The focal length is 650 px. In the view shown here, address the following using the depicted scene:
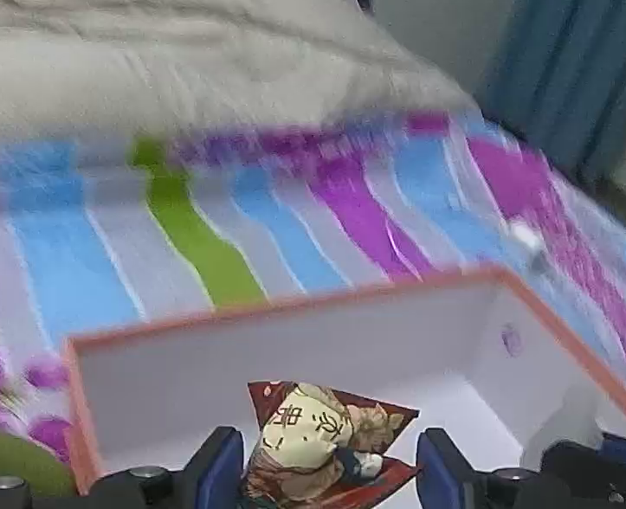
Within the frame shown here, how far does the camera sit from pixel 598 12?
6.818 feet

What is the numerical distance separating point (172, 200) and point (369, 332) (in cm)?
29.0

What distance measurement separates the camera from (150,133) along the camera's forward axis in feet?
2.237

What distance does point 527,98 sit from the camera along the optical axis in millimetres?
2452

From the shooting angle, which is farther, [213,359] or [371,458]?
[213,359]

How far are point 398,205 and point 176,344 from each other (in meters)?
0.433

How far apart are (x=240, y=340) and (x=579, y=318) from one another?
0.414m

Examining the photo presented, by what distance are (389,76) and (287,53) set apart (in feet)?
0.511

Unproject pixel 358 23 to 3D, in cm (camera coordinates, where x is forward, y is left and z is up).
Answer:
(113.6, -8.0, 42.3)

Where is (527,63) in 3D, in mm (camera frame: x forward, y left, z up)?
(2394, -840, 763)

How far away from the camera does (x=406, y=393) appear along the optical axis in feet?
1.730

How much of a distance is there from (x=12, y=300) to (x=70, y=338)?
198 mm

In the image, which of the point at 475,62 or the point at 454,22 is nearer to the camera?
the point at 454,22

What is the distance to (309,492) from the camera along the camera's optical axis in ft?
0.471

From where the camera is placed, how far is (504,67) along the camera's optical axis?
8.021 ft

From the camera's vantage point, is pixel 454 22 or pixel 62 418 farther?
pixel 454 22

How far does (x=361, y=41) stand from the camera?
105.2cm

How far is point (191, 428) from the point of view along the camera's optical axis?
1.456 ft

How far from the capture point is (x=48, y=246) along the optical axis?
564 millimetres

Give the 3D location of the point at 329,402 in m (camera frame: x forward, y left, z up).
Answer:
(0.151, -0.004, -0.035)

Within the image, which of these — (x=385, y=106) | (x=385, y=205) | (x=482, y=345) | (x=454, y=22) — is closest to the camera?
(x=482, y=345)

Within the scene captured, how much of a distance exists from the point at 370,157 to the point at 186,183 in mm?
242

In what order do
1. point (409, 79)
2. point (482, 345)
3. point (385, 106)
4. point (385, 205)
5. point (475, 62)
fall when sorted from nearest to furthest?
point (482, 345), point (385, 205), point (385, 106), point (409, 79), point (475, 62)
